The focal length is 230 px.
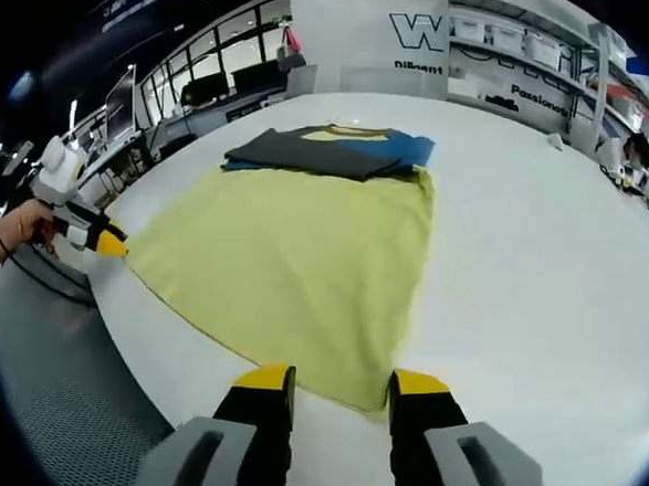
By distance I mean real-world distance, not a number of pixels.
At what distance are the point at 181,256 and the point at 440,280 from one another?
0.775 feet

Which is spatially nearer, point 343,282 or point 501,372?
point 501,372

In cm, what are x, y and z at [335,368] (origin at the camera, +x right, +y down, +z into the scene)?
(0.6, 7.0, 11.7)

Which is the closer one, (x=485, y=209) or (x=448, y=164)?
(x=485, y=209)

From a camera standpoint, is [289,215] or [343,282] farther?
[289,215]

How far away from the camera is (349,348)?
0.12 metres

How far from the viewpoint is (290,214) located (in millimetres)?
228

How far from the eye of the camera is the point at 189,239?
0.23 m

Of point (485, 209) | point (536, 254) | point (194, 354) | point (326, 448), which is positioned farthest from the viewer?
point (485, 209)

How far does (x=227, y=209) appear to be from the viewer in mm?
255

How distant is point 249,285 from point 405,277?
0.377 feet

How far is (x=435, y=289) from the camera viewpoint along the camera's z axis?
0.481 feet

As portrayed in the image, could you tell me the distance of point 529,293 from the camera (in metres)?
0.13

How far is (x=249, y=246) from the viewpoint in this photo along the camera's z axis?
0.20 metres

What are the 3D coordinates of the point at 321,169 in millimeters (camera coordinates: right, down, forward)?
(-5, -92, 283)

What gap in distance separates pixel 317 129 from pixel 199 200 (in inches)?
10.90

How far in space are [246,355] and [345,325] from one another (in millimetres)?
66

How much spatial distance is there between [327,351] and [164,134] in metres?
3.41

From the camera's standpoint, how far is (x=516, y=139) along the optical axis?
42.3 cm

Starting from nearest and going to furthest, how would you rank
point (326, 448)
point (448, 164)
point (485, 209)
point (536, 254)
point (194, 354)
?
point (326, 448)
point (194, 354)
point (536, 254)
point (485, 209)
point (448, 164)

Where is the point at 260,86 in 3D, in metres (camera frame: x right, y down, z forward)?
(-0.864, -2.089, 2.508)

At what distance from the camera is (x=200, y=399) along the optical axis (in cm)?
10.6

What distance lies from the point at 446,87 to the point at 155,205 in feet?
6.79
